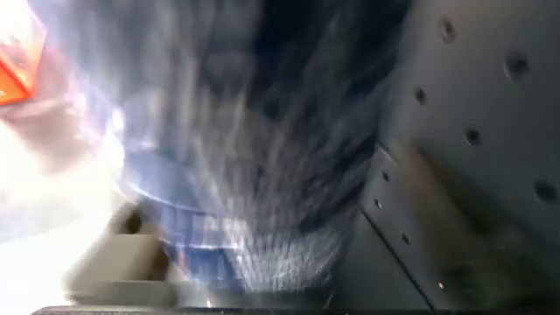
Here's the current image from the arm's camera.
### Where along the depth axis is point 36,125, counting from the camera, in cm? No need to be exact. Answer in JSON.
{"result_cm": 29}

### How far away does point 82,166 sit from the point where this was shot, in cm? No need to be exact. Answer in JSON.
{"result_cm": 24}

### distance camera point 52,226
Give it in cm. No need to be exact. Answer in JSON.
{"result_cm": 21}

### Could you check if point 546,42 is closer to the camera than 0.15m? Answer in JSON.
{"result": true}

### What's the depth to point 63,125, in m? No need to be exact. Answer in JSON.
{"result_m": 0.29}

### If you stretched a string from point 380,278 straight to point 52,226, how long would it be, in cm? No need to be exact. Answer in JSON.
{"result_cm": 23}

